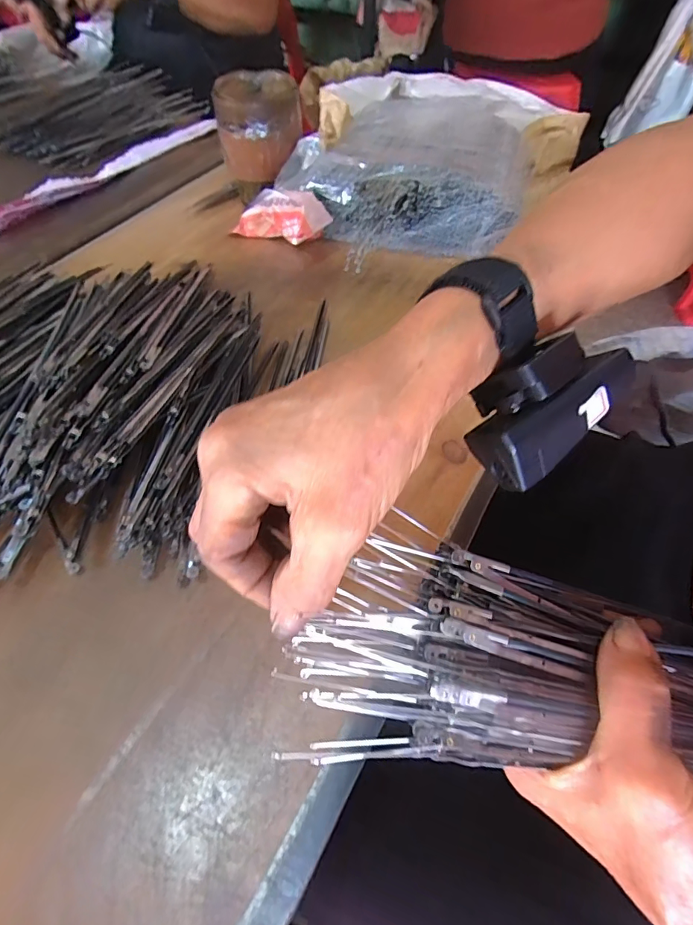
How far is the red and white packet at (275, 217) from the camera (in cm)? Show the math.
Opposite edges: (245, 209), (330, 223)
Physical size ≈ 8.8 cm
Apparent size = √((330 − 245)² + (223 − 209)²) = 86 px
Focal length ≈ 460 px
Distance = focal length × physical size / apparent size = 460 × 8.8 / 86 = 47.1 cm
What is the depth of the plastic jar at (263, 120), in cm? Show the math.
Opposite edges: (262, 70), (262, 186)
Physical size ≈ 12.1 cm
Apparent size = 186 − 70 = 116 px
Distance = focal length × physical size / apparent size = 460 × 12.1 / 116 = 48.0 cm
